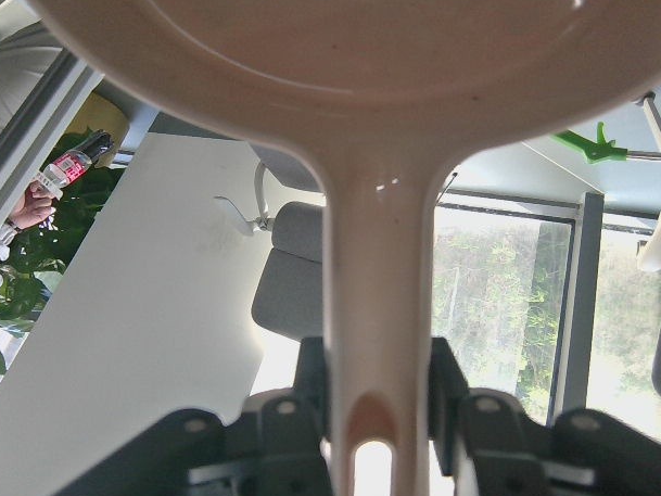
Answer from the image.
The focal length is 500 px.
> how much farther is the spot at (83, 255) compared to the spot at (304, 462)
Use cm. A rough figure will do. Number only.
198
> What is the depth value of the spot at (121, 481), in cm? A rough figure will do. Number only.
9
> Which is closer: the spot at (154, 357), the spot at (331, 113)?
spot at (331, 113)
